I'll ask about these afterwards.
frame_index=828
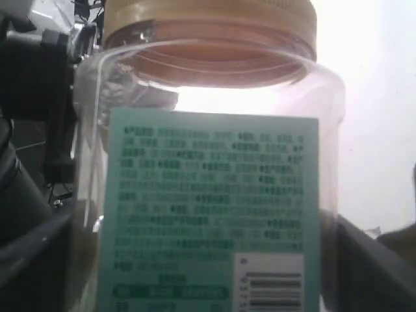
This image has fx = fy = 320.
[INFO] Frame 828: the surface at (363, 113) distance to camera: 41.7 cm
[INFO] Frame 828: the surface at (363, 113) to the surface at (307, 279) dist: 39.0 cm
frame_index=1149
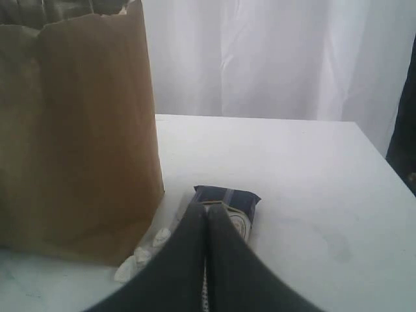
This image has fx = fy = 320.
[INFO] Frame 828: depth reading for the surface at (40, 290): 8.0 cm
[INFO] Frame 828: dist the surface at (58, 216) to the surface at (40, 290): 2.4 cm
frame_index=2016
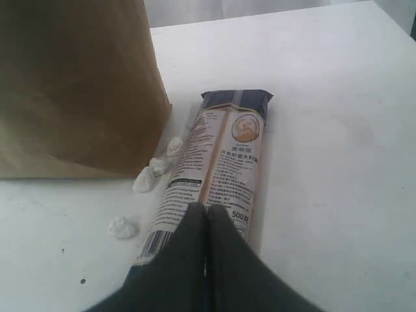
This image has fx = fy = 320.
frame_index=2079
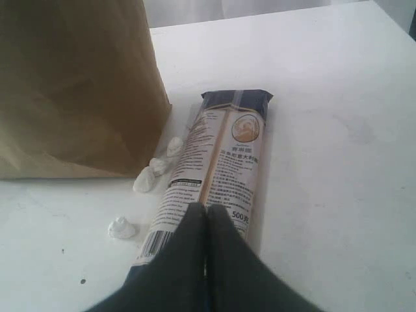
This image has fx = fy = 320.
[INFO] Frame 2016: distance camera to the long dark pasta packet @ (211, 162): 32.0 cm
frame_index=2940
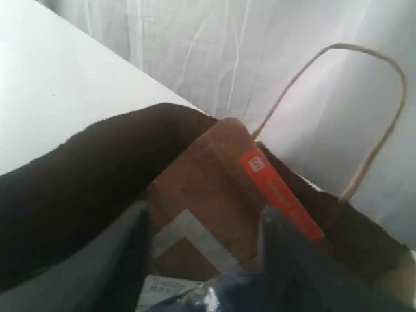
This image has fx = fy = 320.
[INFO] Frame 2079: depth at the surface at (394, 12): 70.7 cm
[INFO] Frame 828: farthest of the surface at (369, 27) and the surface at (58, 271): the surface at (369, 27)
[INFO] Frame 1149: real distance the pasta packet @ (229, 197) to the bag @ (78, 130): 21.2 cm
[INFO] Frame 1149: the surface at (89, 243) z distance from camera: 36.0 cm
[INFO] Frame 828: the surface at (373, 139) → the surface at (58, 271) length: 37.2 cm
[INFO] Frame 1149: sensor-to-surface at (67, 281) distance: 33.6 cm
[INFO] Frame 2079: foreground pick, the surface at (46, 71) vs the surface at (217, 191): the surface at (46, 71)
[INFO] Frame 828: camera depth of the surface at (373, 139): 37.6 cm
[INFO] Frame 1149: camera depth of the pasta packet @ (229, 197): 41.8 cm
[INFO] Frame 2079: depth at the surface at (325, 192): 30.9 cm
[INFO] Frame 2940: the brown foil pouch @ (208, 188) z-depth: 19.8 cm
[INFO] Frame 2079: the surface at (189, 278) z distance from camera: 7.1 cm
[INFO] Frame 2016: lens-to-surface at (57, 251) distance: 30.4 cm
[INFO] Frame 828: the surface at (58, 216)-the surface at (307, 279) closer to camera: the surface at (307, 279)
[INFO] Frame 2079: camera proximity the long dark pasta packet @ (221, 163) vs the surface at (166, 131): the long dark pasta packet @ (221, 163)
